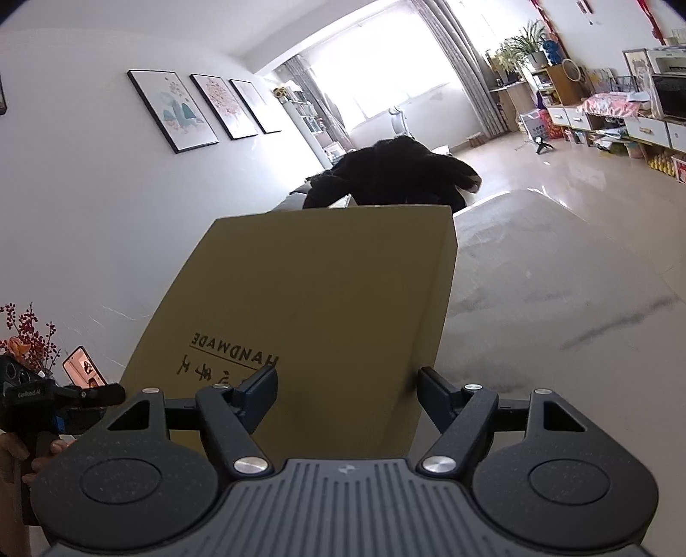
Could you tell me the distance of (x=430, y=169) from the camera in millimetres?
938

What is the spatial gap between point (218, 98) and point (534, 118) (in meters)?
3.244

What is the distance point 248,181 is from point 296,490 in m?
2.331

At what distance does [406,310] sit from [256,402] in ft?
0.233

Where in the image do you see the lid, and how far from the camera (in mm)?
(322, 279), 157 mm

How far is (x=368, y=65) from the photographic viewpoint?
3774mm

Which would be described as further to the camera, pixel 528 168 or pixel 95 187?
pixel 528 168

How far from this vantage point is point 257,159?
7.766 feet

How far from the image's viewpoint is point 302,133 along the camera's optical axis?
144.34 inches

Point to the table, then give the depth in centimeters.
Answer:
(558, 300), 22.3 centimeters

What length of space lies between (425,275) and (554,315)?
149mm

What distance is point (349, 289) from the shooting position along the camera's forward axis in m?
0.149

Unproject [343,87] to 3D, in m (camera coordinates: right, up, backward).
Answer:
(-0.019, 3.069, -4.028)

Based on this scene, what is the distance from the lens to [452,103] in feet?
12.740

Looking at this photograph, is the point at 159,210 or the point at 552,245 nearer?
the point at 552,245

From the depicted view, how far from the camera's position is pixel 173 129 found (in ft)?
5.036

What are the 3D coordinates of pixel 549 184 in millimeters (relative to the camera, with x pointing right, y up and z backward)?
(1620, 882, -2071)

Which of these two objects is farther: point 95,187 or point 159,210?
point 159,210

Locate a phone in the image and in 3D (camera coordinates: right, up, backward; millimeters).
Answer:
(84, 366), at (-562, -153, -517)

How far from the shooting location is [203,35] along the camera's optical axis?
2118mm
